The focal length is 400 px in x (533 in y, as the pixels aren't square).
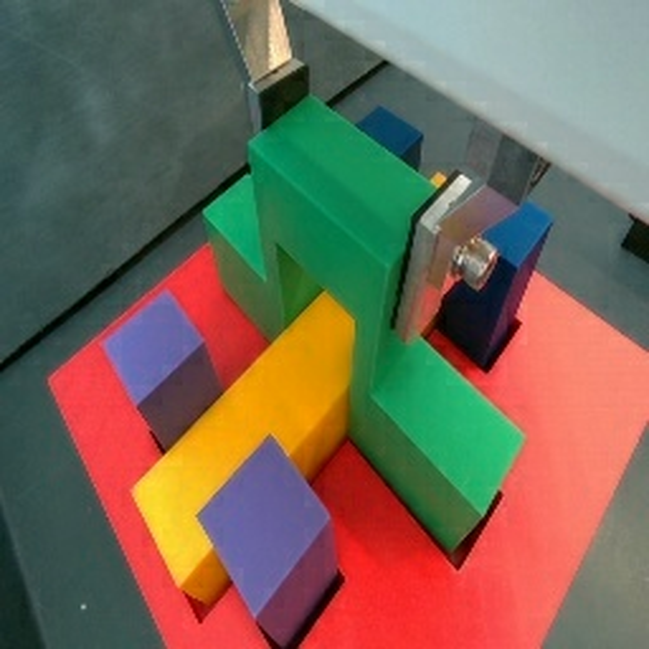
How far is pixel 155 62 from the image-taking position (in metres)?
0.328

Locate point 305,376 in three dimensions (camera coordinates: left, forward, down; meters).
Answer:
(0.005, 0.173, 0.016)

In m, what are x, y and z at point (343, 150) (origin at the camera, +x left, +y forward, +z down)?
(-0.009, 0.134, -0.045)

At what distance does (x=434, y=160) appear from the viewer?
0.363m

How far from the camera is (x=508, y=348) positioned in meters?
0.204

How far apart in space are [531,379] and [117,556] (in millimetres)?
234

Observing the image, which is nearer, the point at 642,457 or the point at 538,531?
the point at 538,531

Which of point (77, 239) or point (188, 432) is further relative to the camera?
point (77, 239)

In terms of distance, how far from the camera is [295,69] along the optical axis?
0.139 m

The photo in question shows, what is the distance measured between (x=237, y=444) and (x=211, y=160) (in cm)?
25.2

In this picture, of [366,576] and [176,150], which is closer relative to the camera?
[366,576]

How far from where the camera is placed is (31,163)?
0.292m

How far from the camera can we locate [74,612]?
211mm

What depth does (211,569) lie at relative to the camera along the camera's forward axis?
0.151 m

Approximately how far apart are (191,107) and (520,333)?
0.295m

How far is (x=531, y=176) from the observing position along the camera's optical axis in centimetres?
8.9

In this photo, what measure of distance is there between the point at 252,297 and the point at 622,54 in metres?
0.172

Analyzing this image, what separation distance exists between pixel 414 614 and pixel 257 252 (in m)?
0.135

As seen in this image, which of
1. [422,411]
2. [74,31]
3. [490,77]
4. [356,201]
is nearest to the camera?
[490,77]

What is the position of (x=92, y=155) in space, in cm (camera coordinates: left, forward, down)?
(17.7, 31.1, -10.2)

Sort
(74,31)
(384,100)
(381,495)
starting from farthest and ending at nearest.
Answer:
(384,100), (74,31), (381,495)

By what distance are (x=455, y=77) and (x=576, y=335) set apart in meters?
0.181

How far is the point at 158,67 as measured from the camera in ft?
1.082
